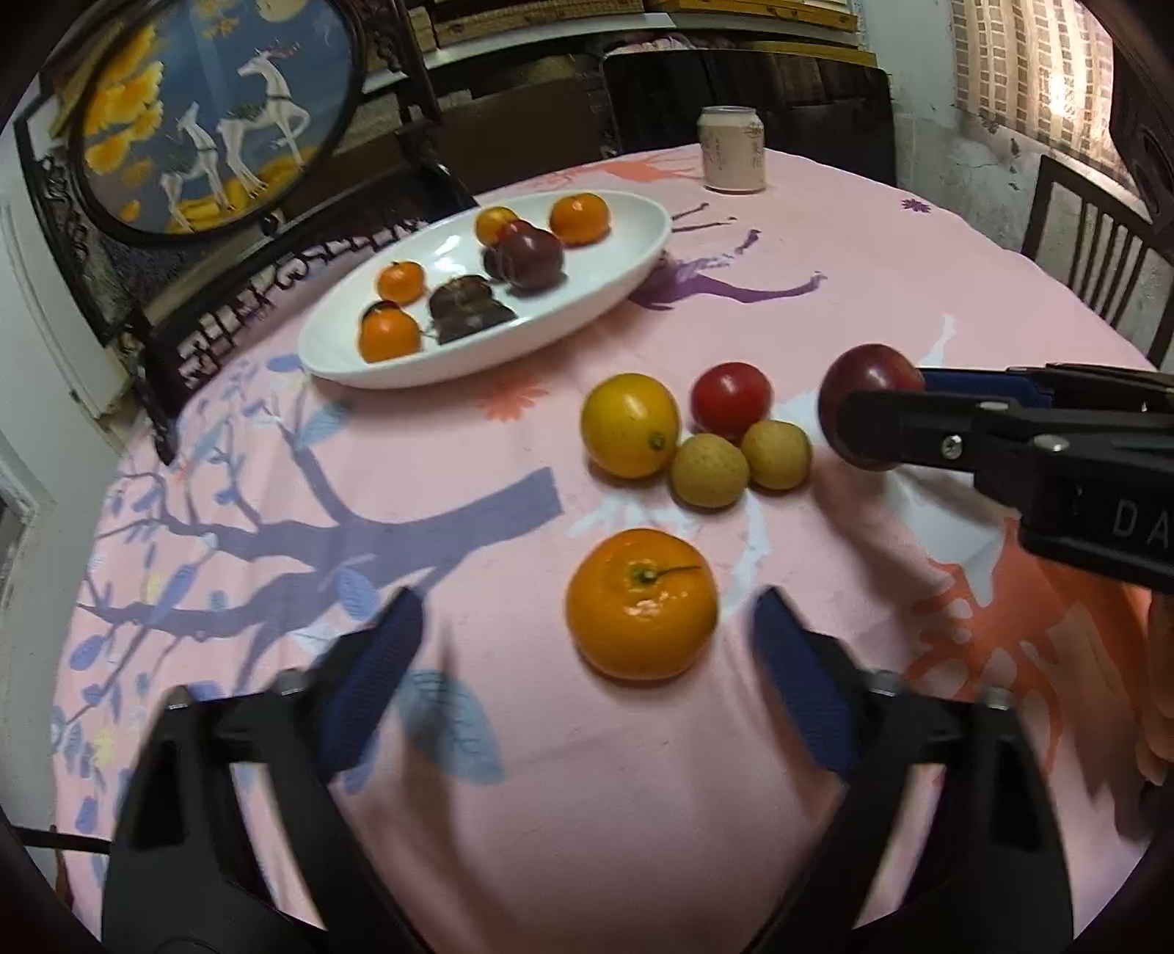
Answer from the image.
1. Turn the image a quarter turn anticlockwise: which of the yellow-orange citrus or the orange mandarin at [640, 604] is then nearer the left-hand edge?
the yellow-orange citrus
2. If the rule is 'grab the orange mandarin at [640, 604] unless it is closer to the camera than the red tomato at [731, 401]', should the orange mandarin at [640, 604] be grabbed?
no
3. Would a camera move just long enough to touch the yellow-orange citrus be too short to touch the orange mandarin at [640, 604]?
no
